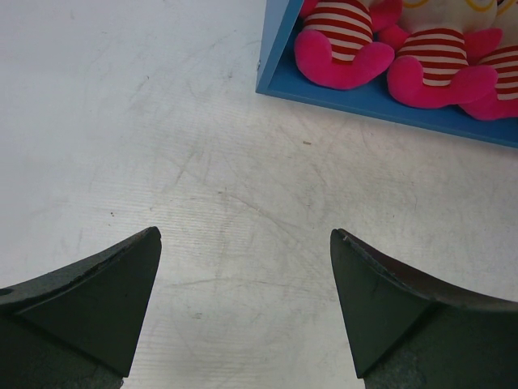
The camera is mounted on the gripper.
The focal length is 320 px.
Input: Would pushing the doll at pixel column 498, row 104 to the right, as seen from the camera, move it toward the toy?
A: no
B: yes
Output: A
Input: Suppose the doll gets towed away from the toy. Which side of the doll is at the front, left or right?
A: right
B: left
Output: A
